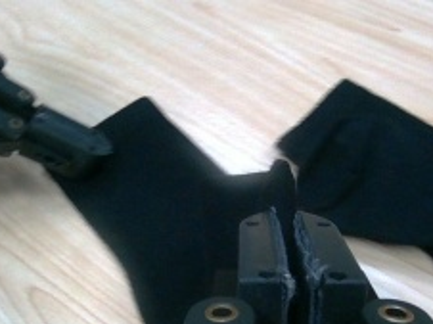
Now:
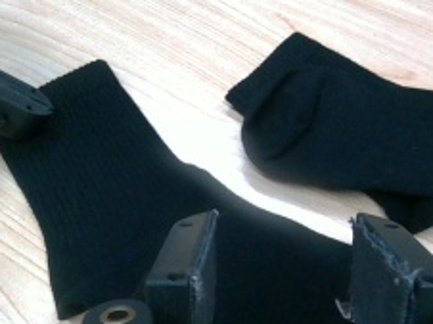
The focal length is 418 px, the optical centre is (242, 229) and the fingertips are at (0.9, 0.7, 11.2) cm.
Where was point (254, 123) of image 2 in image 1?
[305, 173]
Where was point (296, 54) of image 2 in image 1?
[346, 102]
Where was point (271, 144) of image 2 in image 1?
[322, 195]
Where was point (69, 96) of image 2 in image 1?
[123, 139]
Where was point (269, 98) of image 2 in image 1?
[320, 147]
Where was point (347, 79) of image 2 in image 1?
[398, 128]
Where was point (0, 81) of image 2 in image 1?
[67, 126]
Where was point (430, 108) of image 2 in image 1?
out of view
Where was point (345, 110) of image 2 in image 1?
[398, 161]
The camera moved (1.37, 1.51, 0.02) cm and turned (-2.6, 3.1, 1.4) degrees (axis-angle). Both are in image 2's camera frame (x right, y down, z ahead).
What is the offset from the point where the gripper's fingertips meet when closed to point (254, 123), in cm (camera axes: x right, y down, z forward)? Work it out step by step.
Match in image 1: (305, 173)
Lens distortion: small
Without the rotation = (305, 173) rotated by (2.6, -3.1, -1.4) degrees = (281, 153)
Parallax in y = 153 - 123 = 30 px
Pixels from centre = 153 - 229 = -76 px
Depth = (focal length * move down - pixels from centre * move ahead) / parallax = (418 * 1.51 - (-76) * 0.02) / 30 = (631.18 - (-1.52)) / 30 = 632.7 / 30 = 21.1 cm
Right of the camera = (x - centre x) * depth / focal length = (254 - 242) * 21.1 / 418 = 0.6 cm
Down from the camera = (y - centre y) * depth / focal length = (123 - 229) * 21.1 / 418 = -5.4 cm
Offset = (right, down, depth) - fingertips = (0.6, -5.4, 21.1) - (0.9, 0.7, 11.2) = (-0.3, -6.1, 9.9) cm
Would closing now pinch that exact spot? no
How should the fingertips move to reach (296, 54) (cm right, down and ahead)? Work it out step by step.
Match in image 1: (346, 102)
Lens distortion: small
Without the rotation = (346, 102) rotated by (2.6, -3.1, -1.4) degrees = (320, 80)
Parallax in y = 80 - 54 = 26 px
Pixels from centre = 80 - 229 = -149 px
Depth = (focal length * move down - pixels from centre * move ahead) / parallax = (418 * 1.51 - (-149) * 0.02) / 26 = (631.18 - (-2.98)) / 26 = 634.16 / 26 = 24.4 cm
Right of the camera = (x - centre x) * depth / focal length = (296 - 242) * 24.4 / 418 = 3.2 cm
Down from the camera = (y - centre y) * depth / focal length = (54 - 229) * 24.4 / 418 = -10.2 cm
Offset = (right, down, depth) - fingertips = (3.2, -10.2, 24.4) - (0.9, 0.7, 11.2) = (2.3, -10.9, 13.2) cm
Would closing now pinch that exact spot? no
